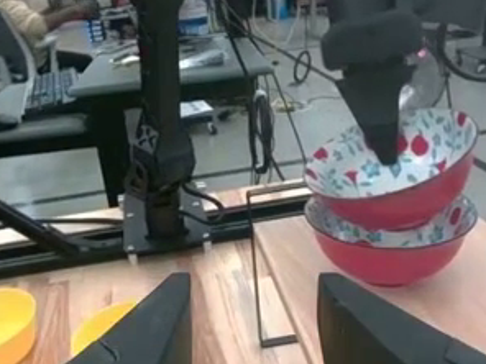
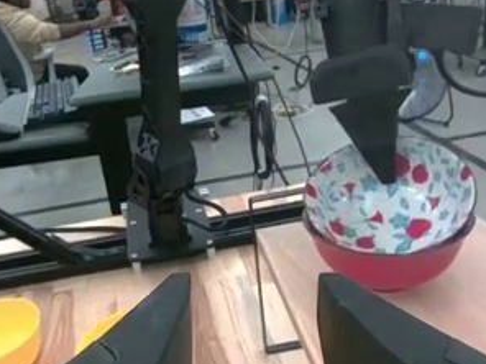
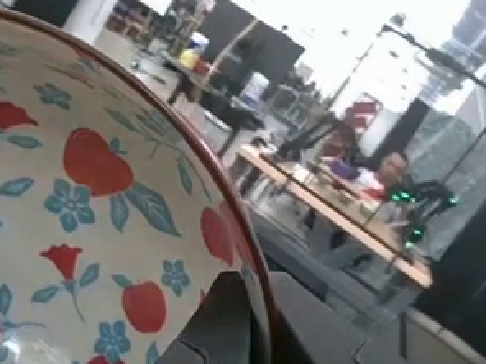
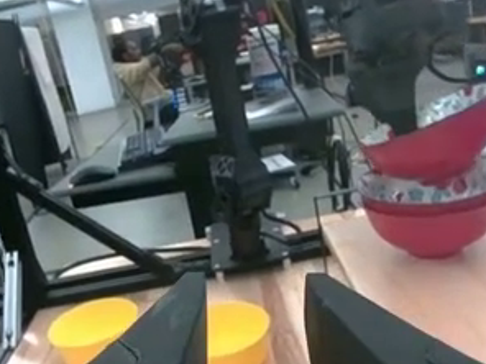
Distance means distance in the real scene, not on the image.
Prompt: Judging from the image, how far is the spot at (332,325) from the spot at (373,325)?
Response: 0.008 meters

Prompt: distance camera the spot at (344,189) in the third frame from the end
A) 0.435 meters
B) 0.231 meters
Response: A)

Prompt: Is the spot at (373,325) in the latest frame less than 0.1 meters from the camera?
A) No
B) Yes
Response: B)

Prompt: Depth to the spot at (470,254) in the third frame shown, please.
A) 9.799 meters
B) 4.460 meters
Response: B)

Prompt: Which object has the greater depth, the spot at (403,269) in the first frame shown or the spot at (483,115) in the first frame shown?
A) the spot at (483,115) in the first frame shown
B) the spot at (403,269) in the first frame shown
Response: A)

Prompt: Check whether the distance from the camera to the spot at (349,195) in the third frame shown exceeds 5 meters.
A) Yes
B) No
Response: B)

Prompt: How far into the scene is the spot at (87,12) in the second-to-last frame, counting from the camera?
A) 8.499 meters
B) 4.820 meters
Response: B)

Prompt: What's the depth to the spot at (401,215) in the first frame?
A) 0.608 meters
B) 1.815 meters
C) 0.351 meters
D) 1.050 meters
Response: C)

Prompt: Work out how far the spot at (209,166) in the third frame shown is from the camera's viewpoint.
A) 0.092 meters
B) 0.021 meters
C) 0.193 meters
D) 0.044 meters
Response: A)

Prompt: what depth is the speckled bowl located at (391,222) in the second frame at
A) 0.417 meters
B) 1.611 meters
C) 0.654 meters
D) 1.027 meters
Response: A)

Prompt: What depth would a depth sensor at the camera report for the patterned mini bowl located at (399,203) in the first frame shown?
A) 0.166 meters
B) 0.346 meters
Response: B)

